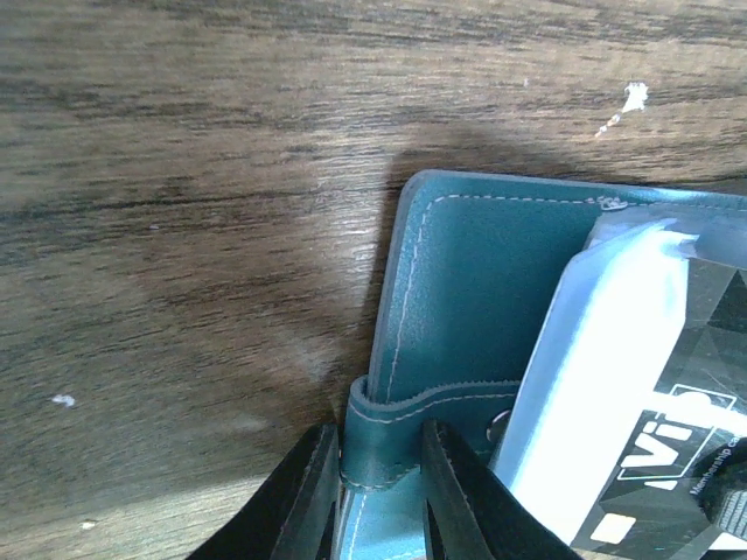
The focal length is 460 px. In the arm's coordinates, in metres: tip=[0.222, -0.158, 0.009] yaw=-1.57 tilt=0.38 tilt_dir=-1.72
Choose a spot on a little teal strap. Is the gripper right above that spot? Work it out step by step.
Little teal strap: pixel (379, 438)
Where the gripper would land: (381, 450)
Error right in the image ≈ -0.002 m
Error up in the image ≈ 0.009 m
Image right, in the arm's axes = (cos(yaw), sin(yaw)) = (cos(-1.57), sin(-1.57)) = (0.001, -1.000)
Image up, in the arm's axes = (-sin(yaw), cos(yaw)) = (1.000, 0.001)
Move = error right × image right + error up × image up = -0.002 × (0.001, -1.000) + 0.009 × (1.000, 0.001) = (0.009, 0.002) m
New position = tip + move = (0.222, -0.158) + (0.009, 0.002) = (0.231, -0.156) m
Length of the move = √(0.009² + 0.002²) = 0.009 m
Lined up (within 0.02 m)? 0.009 < 0.02, so yes
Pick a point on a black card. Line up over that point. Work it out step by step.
Black card: pixel (683, 467)
Where the gripper would land: (381, 450)
Error right in the image ≈ 0.073 m
Error up in the image ≈ -0.018 m
Image right, in the arm's axes = (cos(yaw), sin(yaw)) = (cos(-1.57), sin(-1.57)) = (0.001, -1.000)
Image up, in the arm's axes = (-sin(yaw), cos(yaw)) = (1.000, 0.001)
Move = error right × image right + error up × image up = 0.073 × (0.001, -1.000) + (-0.018) × (1.000, 0.001) = (-0.018, -0.073) m
New position = tip + move = (0.222, -0.158) + (-0.018, -0.073) = (0.204, -0.231) m
Length of the move = √((-0.018)² + (-0.073)²) = 0.075 m
Already lined up (within 0.02 m)? 0.075 ≥ 0.02, so no
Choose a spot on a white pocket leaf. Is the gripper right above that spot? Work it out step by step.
White pocket leaf: pixel (607, 349)
Where the gripper would land: (381, 450)
Error right in the image ≈ 0.037 m
Error up in the image ≈ 0.027 m
Image right, in the arm's axes = (cos(yaw), sin(yaw)) = (cos(-1.57), sin(-1.57)) = (0.001, -1.000)
Image up, in the arm's axes = (-sin(yaw), cos(yaw)) = (1.000, 0.001)
Move = error right × image right + error up × image up = 0.037 × (0.001, -1.000) + 0.027 × (1.000, 0.001) = (0.027, -0.037) m
New position = tip + move = (0.222, -0.158) + (0.027, -0.037) = (0.249, -0.195) m
Length of the move = √(0.027² + (-0.037)²) = 0.046 m
Lined up (within 0.02 m)? 0.046 ≥ 0.02, so no
